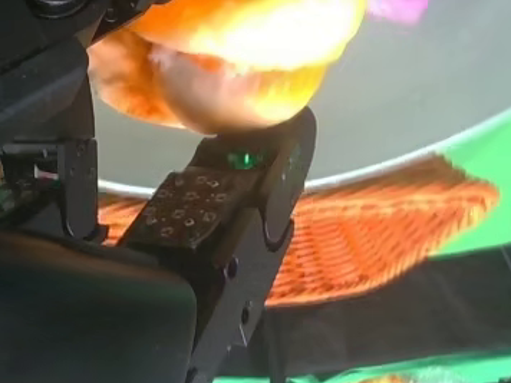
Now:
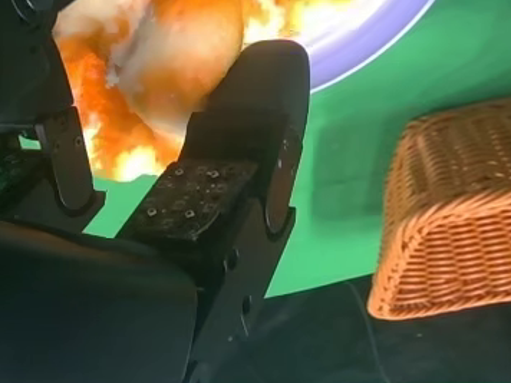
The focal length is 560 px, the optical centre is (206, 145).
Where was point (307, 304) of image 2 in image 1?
hidden
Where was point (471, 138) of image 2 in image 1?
hidden
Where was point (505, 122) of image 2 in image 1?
hidden
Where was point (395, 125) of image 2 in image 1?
out of view
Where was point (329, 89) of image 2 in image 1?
out of view
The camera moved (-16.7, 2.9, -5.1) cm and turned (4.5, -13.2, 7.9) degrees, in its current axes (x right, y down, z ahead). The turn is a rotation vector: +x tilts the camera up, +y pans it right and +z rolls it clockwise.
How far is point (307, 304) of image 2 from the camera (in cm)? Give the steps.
Match in image 1: hidden, so can't triangulate
Depth by eye ≈ 87.2 cm
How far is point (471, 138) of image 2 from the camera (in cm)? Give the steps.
Match in image 1: hidden, so can't triangulate
Depth by eye ≈ 33.8 cm
